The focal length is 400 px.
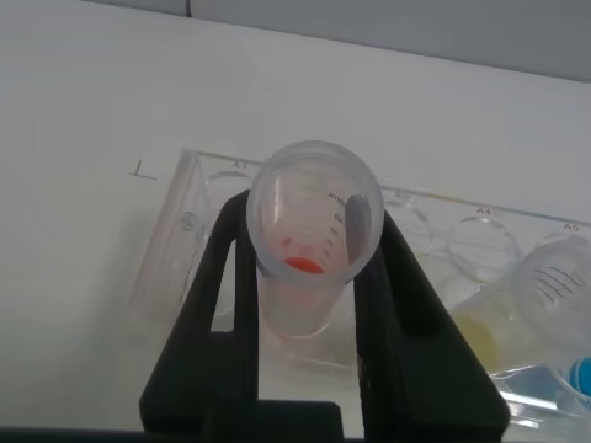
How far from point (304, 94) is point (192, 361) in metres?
0.264

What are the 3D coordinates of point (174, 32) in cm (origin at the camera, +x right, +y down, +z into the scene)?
(-10.1, -15.7, 32.6)

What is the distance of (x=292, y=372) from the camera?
0.210m

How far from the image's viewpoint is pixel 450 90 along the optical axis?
1.035 ft

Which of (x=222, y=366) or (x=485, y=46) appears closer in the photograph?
(x=222, y=366)

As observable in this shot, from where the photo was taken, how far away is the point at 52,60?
11.89 inches

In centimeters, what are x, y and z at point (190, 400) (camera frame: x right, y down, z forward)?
(-1.8, 3.0, 6.5)

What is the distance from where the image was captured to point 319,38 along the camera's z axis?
33.2 centimetres

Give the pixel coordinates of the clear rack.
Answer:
[469,234]

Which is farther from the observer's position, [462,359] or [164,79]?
[164,79]

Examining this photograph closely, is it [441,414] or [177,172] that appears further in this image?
[177,172]

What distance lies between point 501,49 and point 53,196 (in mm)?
341

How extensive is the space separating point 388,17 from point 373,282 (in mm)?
280

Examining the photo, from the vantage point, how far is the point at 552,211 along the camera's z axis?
0.271m

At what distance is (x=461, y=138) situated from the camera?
0.965 ft

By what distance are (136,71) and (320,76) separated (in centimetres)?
14.4

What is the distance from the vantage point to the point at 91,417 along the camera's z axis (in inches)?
7.55

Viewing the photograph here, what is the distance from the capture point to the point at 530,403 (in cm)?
21.2
